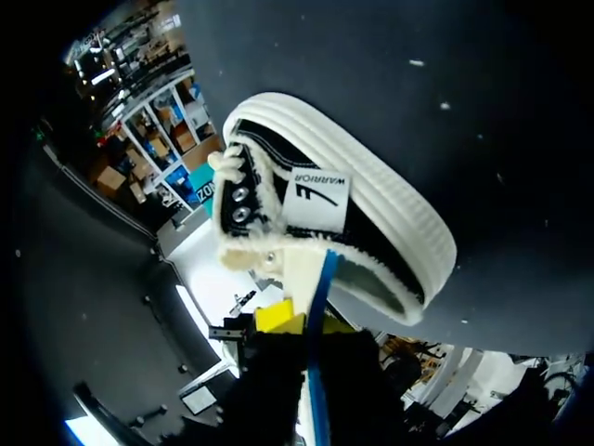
Which one is less deep in the scene, the surface at [182, 234] or the surface at [311, 248]? Return JSON.

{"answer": "surface at [311, 248]"}

what depth is the surface at [206, 90] at
Give it in cm. Return JSON.

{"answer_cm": 28.1}

I need to know: is the surface at [201, 273] over 540 centimeters from the camera? Return JSON.

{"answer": false}

How far are the surface at [311, 248] and the surface at [206, 90] from each other? Give it in cm. Return JSON.

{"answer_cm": 42.4}

Is the surface at [444, 257] more in the foreground than the surface at [241, 291]? Return JSON.

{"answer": true}

What's the range from the camera to the surface at [440, 280]? Give it in cm. Return JSON.

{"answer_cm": 9.6}

In three-dimensional space, how far apart are the surface at [182, 234] and the surface at [241, 291]? Give it in cm. Return JSON.

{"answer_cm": 176.9}

